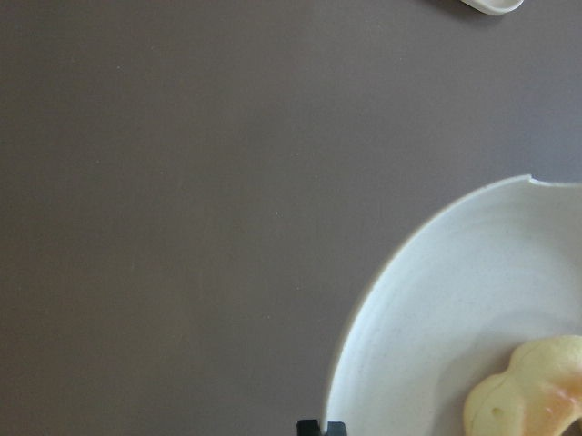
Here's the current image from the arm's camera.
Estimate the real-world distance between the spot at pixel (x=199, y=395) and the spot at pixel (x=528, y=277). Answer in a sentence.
The real-world distance between the spot at pixel (x=199, y=395) and the spot at pixel (x=528, y=277) is approximately 19.5 cm.
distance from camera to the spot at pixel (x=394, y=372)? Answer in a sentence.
The distance between the lens and the spot at pixel (x=394, y=372) is 17.3 cm.
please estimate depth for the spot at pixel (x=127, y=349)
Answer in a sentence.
In camera coordinates, the spot at pixel (x=127, y=349) has a depth of 24.9 cm.
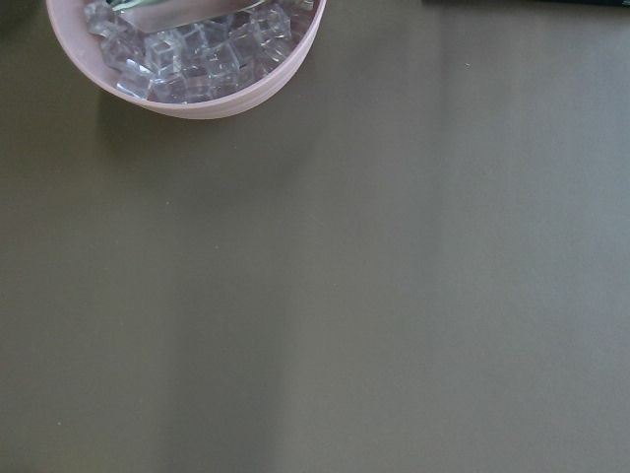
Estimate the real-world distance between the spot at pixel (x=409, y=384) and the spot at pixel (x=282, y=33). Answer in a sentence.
The real-world distance between the spot at pixel (x=409, y=384) and the spot at pixel (x=282, y=33) is approximately 28.4 cm.
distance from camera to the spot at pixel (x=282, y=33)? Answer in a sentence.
The distance between the lens and the spot at pixel (x=282, y=33) is 33.2 cm.
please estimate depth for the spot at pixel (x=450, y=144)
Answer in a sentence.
In camera coordinates, the spot at pixel (x=450, y=144) has a depth of 38.0 cm.
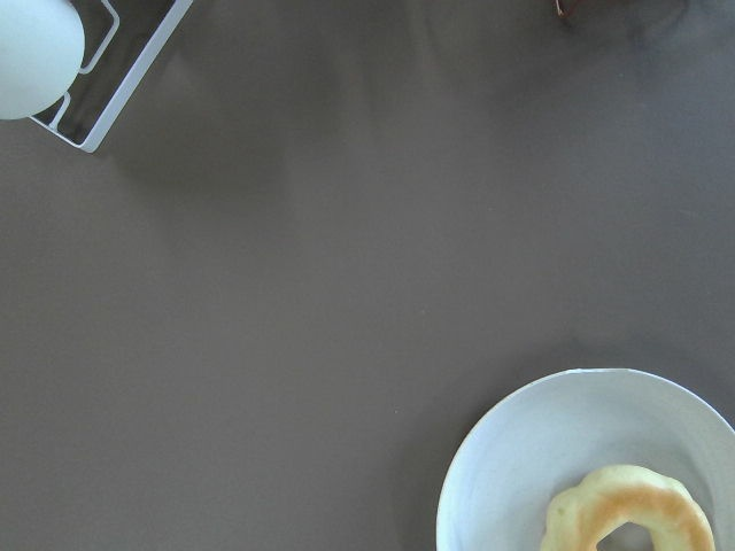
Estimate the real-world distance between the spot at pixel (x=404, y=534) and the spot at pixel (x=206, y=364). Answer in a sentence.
The real-world distance between the spot at pixel (x=404, y=534) and the spot at pixel (x=206, y=364) is approximately 16.9 cm.
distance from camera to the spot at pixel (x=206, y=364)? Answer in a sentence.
The distance between the lens and the spot at pixel (x=206, y=364) is 34.8 cm.
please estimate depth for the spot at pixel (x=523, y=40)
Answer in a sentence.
In camera coordinates, the spot at pixel (x=523, y=40) has a depth of 34.8 cm.
